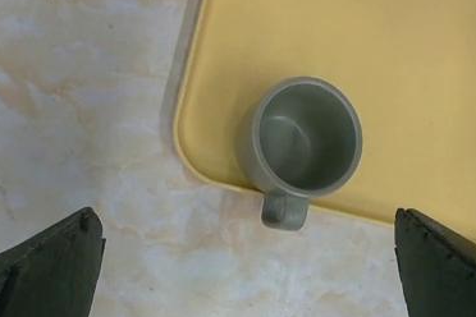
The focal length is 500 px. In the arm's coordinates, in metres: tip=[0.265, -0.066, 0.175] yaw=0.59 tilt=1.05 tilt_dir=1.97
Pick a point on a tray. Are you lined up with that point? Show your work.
Tray: pixel (451, 47)
Spot straight below the gripper: (170, 227)
Gap right in the image ≈ 0.206 m
Gap up in the image ≈ 0.134 m
Image right, in the arm's axes = (cos(yaw), sin(yaw)) = (cos(0.59), sin(0.59)) = (0.831, 0.556)
Image up, in the arm's axes = (-sin(yaw), cos(yaw)) = (-0.556, 0.831)
Move = gap right * image right + gap up * image up = 0.206 * (0.831, 0.556) + 0.134 * (-0.556, 0.831) = (0.097, 0.226) m
Goal = tip + move = (0.265, -0.066) + (0.097, 0.226) = (0.362, 0.160) m
Length of the move = sqrt(0.097^2 + 0.226^2) = 0.246 m
Lined up (within 0.02 m)? 0.246 >= 0.02, so no
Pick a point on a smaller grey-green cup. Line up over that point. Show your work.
Smaller grey-green cup: pixel (300, 134)
Spot straight below the gripper: (170, 227)
Gap right in the image ≈ 0.079 m
Gap up in the image ≈ 0.059 m
Image right, in the arm's axes = (cos(yaw), sin(yaw)) = (cos(0.59), sin(0.59)) = (0.831, 0.556)
Image up, in the arm's axes = (-sin(yaw), cos(yaw)) = (-0.556, 0.831)
Move = gap right * image right + gap up * image up = 0.079 * (0.831, 0.556) + 0.059 * (-0.556, 0.831) = (0.033, 0.093) m
Goal = tip + move = (0.265, -0.066) + (0.033, 0.093) = (0.298, 0.027) m
Length of the move = sqrt(0.033^2 + 0.093^2) = 0.099 m
Lined up before the move (within 0.02 m)? 0.099 >= 0.02, so no
